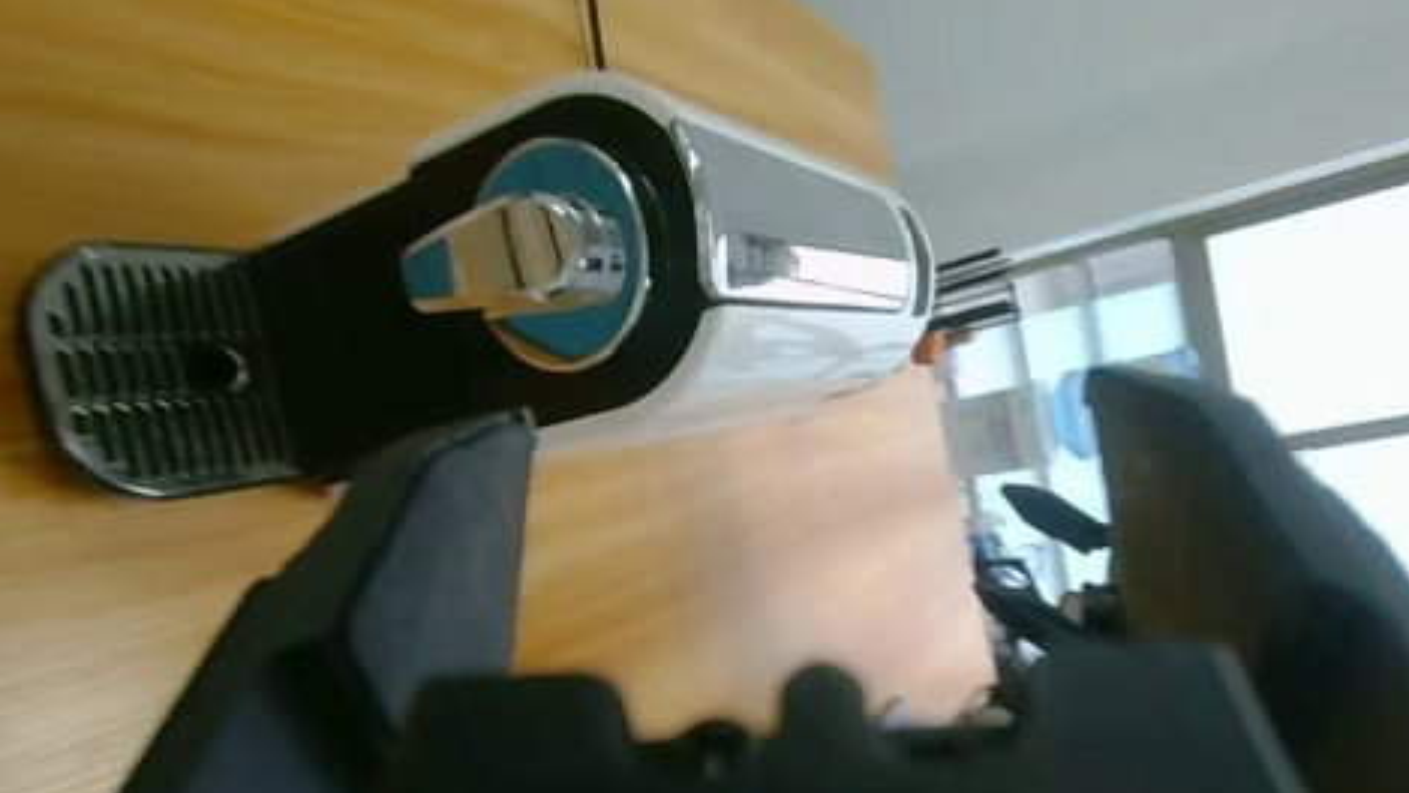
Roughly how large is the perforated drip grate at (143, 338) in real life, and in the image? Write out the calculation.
True span ≈ 8.2 cm
Opposite edges: (119, 246), (184, 493)
Span in pixels = √((184 - 119)² + (493 - 246)²) = 255 px
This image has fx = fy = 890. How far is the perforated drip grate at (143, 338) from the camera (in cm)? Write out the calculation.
Depth = focal length · true span / span in pixels = 890 · 8.2 / 255 = 28.6 cm
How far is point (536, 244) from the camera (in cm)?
23.5
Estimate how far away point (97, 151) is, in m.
0.31
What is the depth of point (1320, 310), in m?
2.27
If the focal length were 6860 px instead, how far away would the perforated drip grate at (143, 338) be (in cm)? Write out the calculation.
Depth = focal length · true span / span in pixels = 6860 · 8.2 / 255 = 220.6 cm
